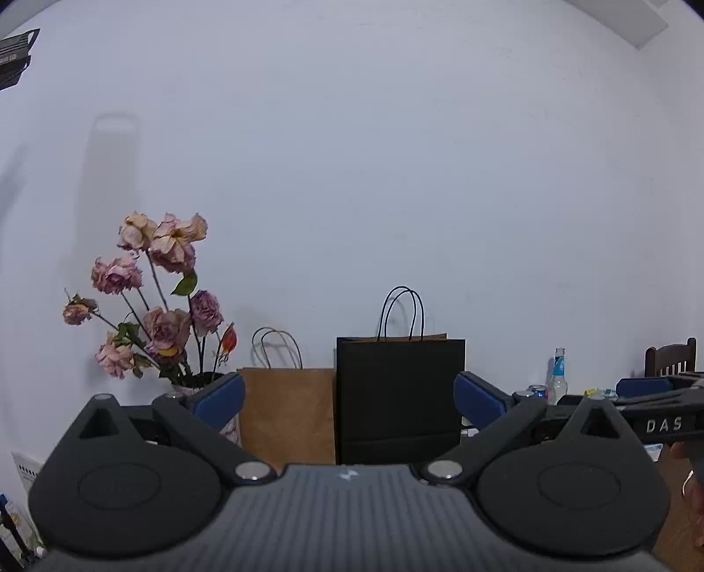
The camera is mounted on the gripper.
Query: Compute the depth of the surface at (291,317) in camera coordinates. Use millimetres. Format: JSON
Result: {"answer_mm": 696}
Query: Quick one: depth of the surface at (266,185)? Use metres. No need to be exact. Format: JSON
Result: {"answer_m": 0.69}
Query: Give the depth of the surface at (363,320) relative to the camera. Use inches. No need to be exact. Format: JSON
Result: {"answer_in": 28}
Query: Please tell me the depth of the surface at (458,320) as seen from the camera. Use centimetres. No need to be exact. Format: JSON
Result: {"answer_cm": 74}
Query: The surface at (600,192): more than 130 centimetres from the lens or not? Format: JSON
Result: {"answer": false}
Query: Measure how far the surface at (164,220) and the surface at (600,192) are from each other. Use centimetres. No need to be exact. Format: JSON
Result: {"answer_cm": 116}
